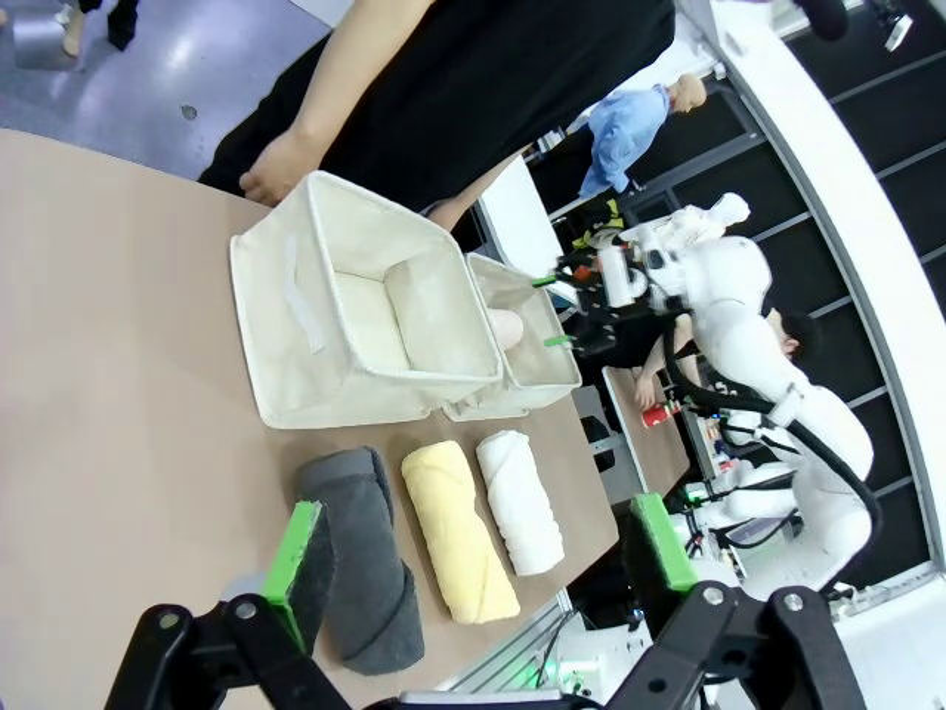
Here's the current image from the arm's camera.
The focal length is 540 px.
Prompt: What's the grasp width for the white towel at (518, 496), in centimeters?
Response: 8.1 centimeters.

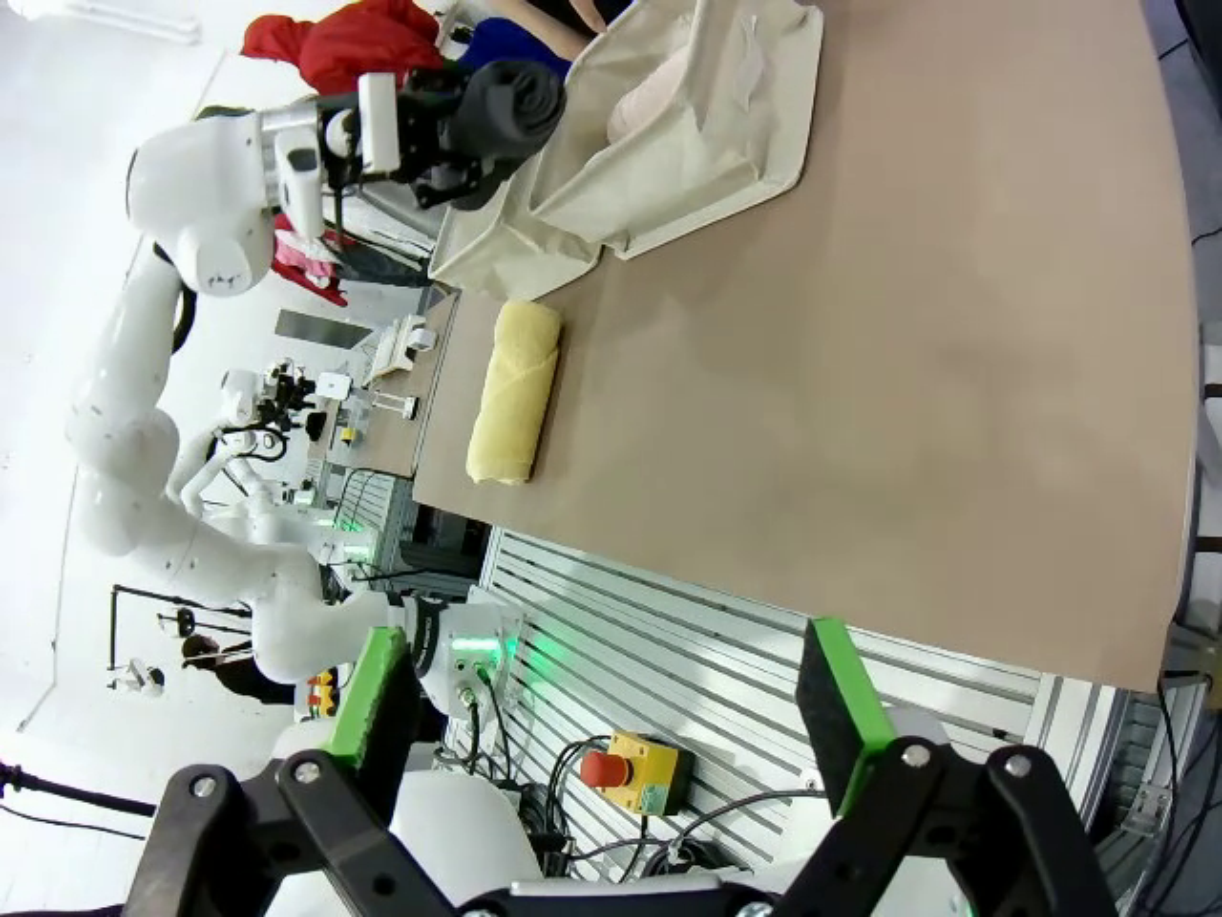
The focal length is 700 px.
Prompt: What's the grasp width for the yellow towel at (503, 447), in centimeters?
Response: 7.6 centimeters.

